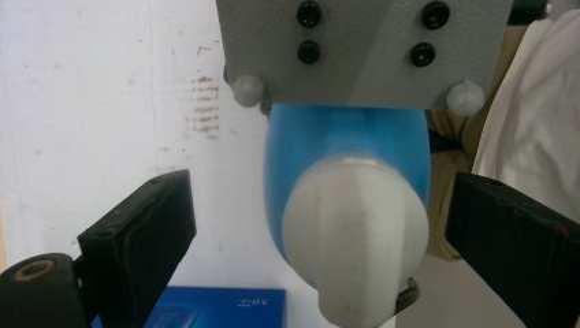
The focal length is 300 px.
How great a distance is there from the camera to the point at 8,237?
379mm

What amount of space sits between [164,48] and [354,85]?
1.103 ft

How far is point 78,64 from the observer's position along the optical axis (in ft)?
1.123

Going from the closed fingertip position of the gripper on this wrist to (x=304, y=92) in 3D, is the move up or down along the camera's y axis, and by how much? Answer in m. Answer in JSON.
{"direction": "up", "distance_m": 0.023}

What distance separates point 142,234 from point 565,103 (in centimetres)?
45.4

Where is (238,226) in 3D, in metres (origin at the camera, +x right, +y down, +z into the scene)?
(-0.063, 0.075, 0.362)

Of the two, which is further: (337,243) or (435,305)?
(435,305)

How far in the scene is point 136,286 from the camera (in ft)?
0.217

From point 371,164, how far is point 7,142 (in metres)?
0.468

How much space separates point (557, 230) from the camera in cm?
6.2

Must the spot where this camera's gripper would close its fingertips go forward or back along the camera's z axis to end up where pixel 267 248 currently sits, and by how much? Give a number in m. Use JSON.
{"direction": "forward", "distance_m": 0.251}

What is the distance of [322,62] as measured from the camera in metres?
0.060

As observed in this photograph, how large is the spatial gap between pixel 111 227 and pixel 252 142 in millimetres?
286

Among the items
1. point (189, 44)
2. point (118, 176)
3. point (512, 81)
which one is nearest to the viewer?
point (189, 44)

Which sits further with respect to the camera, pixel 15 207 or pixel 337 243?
pixel 15 207

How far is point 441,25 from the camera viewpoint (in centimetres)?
5.3

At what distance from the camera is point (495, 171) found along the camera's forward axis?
0.406 meters

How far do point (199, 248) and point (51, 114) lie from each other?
0.784ft

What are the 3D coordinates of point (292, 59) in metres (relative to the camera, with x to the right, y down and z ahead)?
(0.000, -0.021, 0.060)

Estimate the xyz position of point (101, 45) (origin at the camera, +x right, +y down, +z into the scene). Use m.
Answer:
(-0.217, -0.137, 0.338)

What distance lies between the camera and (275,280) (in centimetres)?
37.1

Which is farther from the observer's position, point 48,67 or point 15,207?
point 15,207

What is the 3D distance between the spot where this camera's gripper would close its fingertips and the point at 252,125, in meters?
0.242

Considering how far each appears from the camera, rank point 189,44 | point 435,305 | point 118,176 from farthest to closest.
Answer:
point 435,305 → point 118,176 → point 189,44

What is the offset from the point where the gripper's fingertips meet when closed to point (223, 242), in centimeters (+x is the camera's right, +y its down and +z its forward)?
(-9.2, 8.9, 25.3)

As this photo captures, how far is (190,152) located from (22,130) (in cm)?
20.8

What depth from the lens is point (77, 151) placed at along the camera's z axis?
358 millimetres
